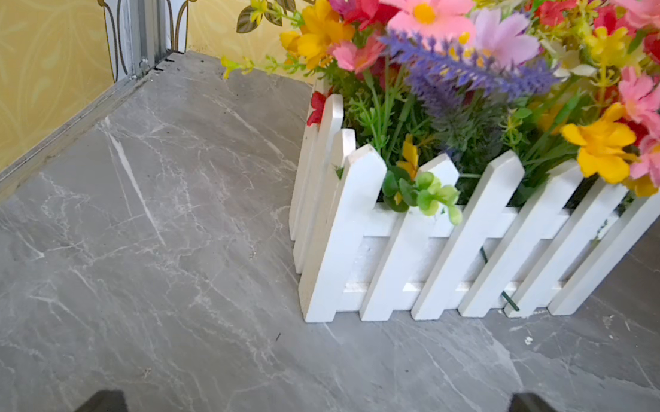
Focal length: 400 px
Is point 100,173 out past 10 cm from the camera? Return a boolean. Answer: True
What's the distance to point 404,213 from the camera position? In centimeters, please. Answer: 20.2
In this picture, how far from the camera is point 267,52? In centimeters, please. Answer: 50.2
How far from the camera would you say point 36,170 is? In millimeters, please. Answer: 298
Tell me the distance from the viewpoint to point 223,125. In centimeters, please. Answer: 39.0
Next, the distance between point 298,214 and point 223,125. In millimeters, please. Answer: 165
